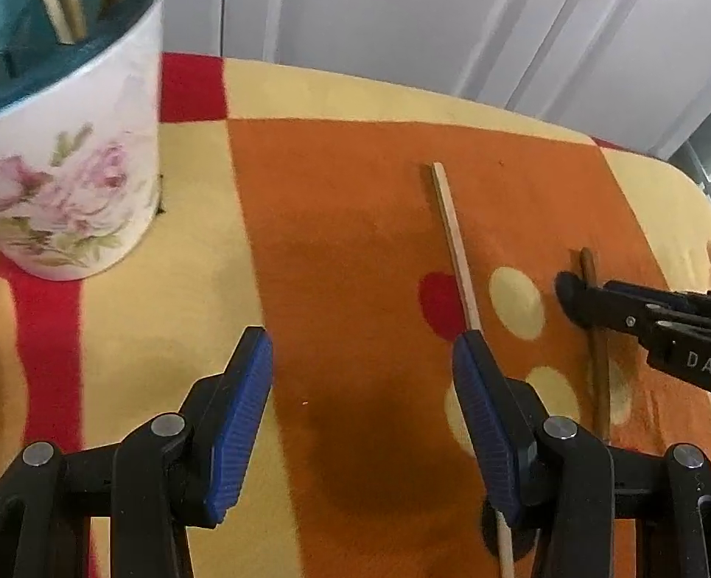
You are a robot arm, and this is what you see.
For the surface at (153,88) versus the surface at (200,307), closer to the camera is the surface at (153,88).
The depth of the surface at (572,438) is 3.0 inches.
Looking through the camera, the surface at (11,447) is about 5.6 inches away.
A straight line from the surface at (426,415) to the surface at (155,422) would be 5.2 inches long.
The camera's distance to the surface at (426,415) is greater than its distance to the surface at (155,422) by 4.3 inches.
